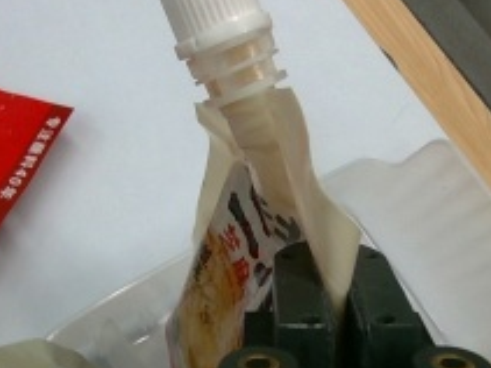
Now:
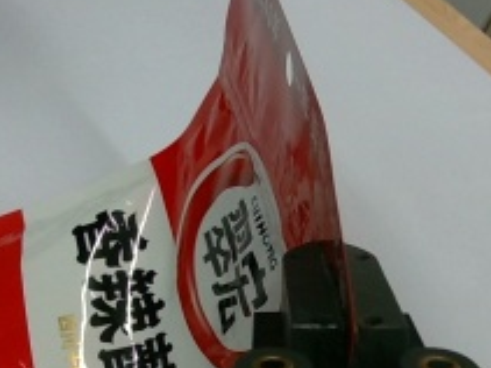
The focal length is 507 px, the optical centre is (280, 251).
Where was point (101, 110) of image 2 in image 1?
out of view
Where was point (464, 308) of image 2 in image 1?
[132, 73]
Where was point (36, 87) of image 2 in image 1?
out of view
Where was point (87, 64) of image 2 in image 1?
out of view
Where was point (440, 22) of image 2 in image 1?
out of view
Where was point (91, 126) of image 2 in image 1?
out of view
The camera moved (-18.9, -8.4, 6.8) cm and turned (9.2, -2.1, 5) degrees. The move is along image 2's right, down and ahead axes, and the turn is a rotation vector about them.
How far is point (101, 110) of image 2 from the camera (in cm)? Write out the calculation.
Match in image 1: out of view, so can't triangulate
Depth ≈ 28.1 cm
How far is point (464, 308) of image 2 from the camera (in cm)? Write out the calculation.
Match in image 1: (132, 73)
Lens distortion: small
Corrected for the turn = (132, 73) rotated by (-9.2, 2.1, -5) degrees = (147, 173)
Parallax in x = 147 - 464 = -317 px
Pixels from centre = 147 - 280 = -133 px
Depth = (focal length · move right - pixels from centre · move ahead) / parallax = (507 · (-18.9) - (-133) · 6.8) / (-317) = (-9582.3 - (-904.4)) / (-317) = -8677.9 / (-317) = 27.4 cm
